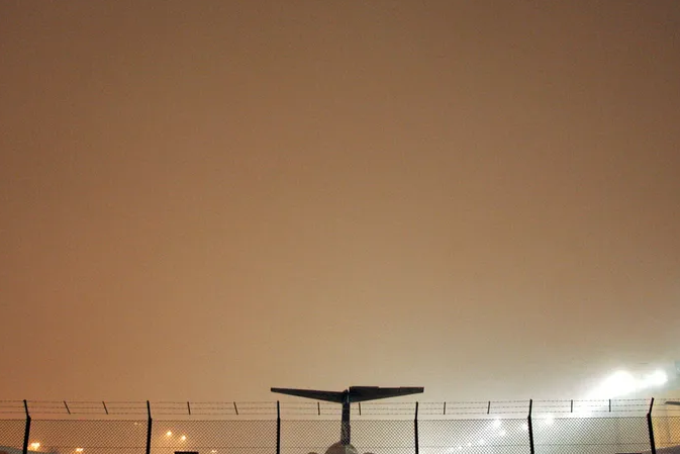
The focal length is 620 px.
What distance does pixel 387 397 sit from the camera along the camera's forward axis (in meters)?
25.8

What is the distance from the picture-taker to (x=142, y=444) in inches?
600

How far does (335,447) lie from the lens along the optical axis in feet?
81.6

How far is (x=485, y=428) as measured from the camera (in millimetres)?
19873

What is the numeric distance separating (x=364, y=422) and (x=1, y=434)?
10280mm

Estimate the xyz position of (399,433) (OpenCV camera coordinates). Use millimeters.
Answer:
(1660, 5782, 17097)

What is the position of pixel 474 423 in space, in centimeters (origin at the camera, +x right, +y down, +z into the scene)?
(376, 552, 1719)

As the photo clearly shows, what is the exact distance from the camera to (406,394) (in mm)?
25004

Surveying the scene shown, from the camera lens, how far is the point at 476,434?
70.8 ft

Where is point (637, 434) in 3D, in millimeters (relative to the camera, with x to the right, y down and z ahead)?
(30917, 21684, 64154)

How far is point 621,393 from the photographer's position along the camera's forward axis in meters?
66.8

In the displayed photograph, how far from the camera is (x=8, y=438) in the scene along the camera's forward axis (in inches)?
653

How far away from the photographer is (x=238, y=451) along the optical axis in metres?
18.0
